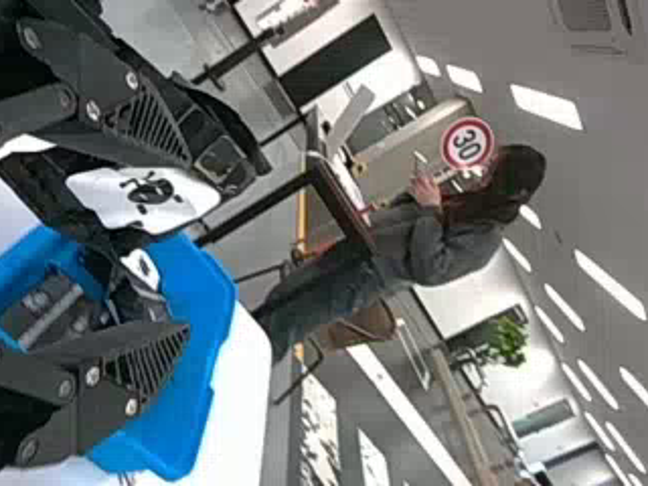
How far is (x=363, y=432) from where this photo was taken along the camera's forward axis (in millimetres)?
3200

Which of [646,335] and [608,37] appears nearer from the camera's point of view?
[608,37]

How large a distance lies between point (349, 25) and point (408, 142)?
2.634 meters

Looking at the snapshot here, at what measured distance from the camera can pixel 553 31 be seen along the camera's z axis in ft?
10.826

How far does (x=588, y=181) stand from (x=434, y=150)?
202.9 cm

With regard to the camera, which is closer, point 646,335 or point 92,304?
point 92,304

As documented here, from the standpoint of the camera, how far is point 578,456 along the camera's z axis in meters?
7.701

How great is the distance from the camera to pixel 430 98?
7.136 meters

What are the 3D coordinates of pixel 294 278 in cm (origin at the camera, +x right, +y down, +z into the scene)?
(-10.3, 12.6, 156.8)

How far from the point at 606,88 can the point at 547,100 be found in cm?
91.0

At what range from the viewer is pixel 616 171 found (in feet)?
11.564

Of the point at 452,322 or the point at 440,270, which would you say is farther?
the point at 452,322

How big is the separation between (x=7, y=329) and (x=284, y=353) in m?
1.219

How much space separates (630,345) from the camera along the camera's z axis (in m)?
5.013

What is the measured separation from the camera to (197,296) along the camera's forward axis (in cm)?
63.4

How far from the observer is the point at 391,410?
4209 millimetres

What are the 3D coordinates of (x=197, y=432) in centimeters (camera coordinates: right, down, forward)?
(-12.4, 18.6, 43.3)

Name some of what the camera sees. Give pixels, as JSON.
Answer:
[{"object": "held packet", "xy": [146, 199]}]
